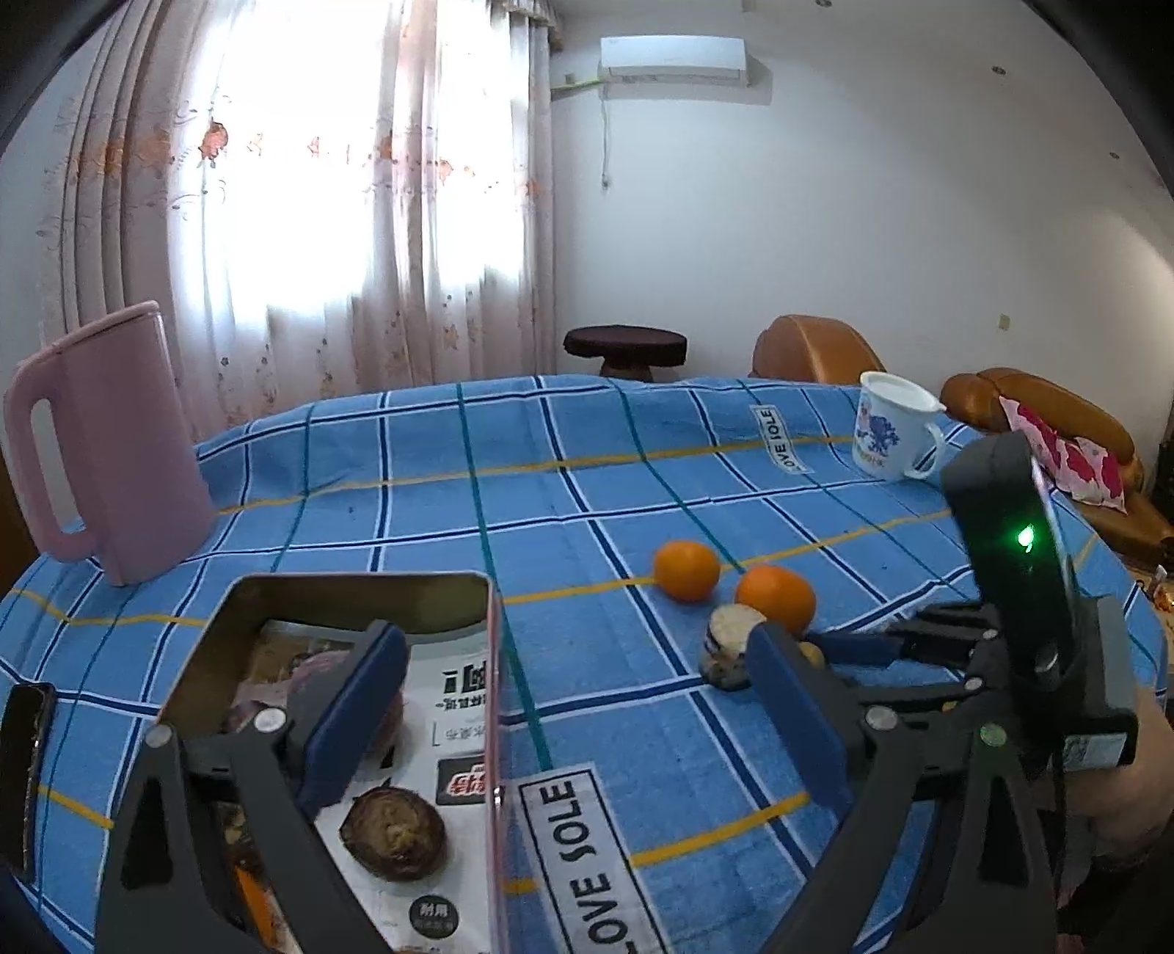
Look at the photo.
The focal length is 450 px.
Suppose the image is mirrored top-to-bottom; is the white mug then positioned lower in it than the orange at 687,568?
1: yes 2: no
1

If the arm on the image's right takes whichever of the two is further right, which does it take, the orange at 687,568 or the white mug?
1: the white mug 2: the orange
1

Viewed upside down, would the orange at 687,568 look higher in the photo than the white mug?
1: no 2: yes
2

Someone told to hand over the right one of the white mug and the orange at 687,568, as seen in this photo, gives the white mug. Was that wrong?
1: yes 2: no
2

With depth measured from the camera, does `depth(the white mug) < depth(the orange at 687,568)` hold?
1: yes 2: no
2

If both were the same real size, which would look bigger in the photo: the white mug or the orange at 687,568?
1: the orange 2: the white mug
1

